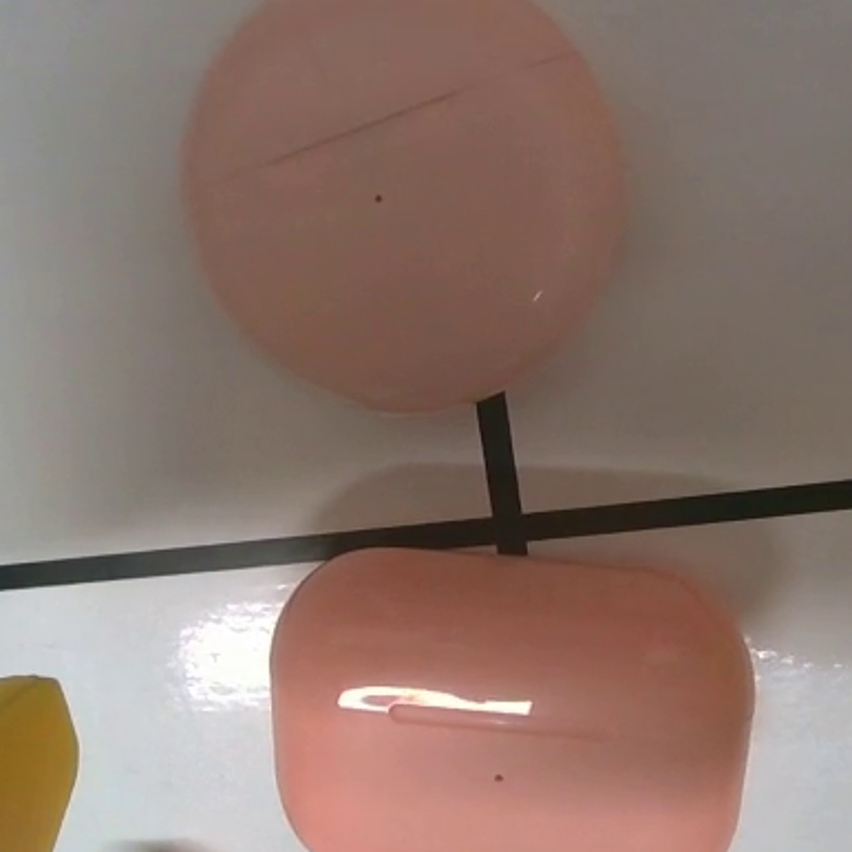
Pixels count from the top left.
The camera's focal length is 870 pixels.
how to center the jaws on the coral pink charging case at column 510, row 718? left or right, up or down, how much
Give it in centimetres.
0.4cm to the right and 0.9cm down
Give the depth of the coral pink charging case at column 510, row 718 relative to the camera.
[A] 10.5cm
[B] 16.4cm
A
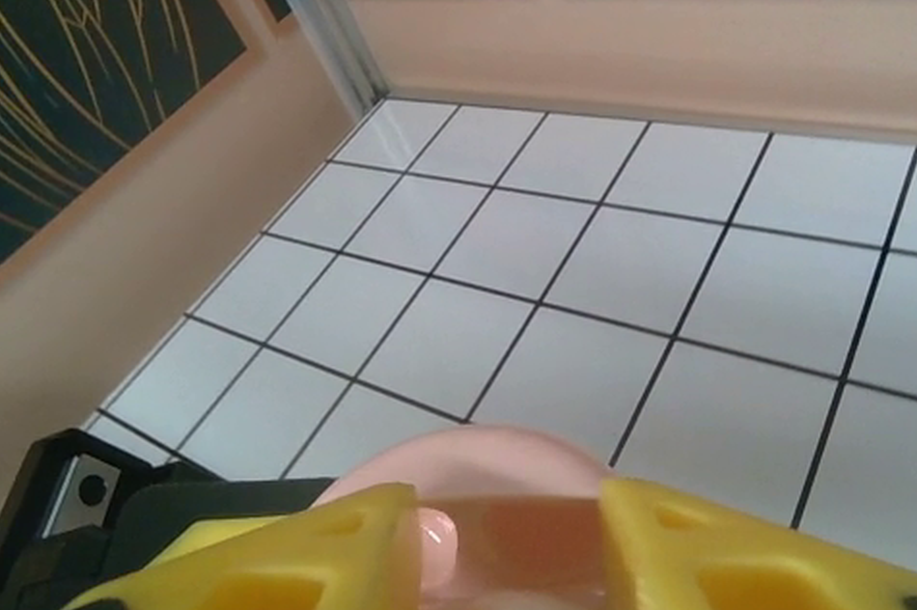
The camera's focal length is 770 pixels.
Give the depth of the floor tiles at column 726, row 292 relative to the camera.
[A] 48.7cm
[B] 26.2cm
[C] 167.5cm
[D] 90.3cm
A
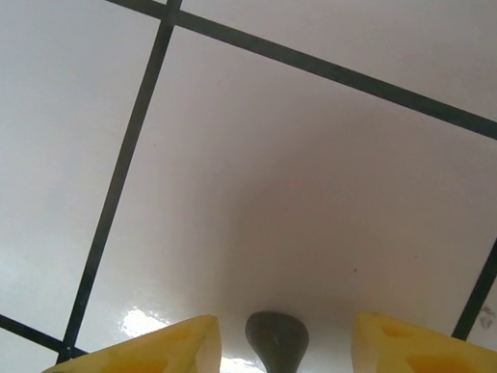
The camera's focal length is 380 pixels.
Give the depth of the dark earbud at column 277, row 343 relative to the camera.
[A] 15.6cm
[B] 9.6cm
B
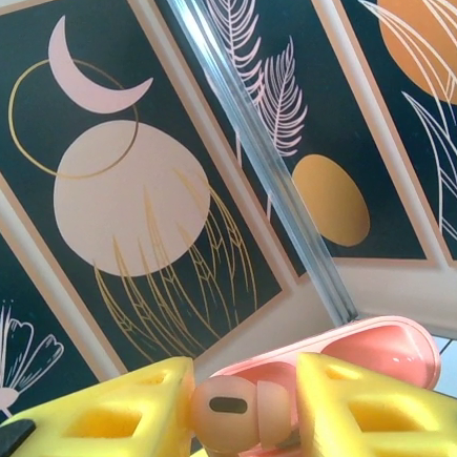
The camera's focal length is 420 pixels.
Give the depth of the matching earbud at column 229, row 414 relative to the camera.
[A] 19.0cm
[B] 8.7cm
B
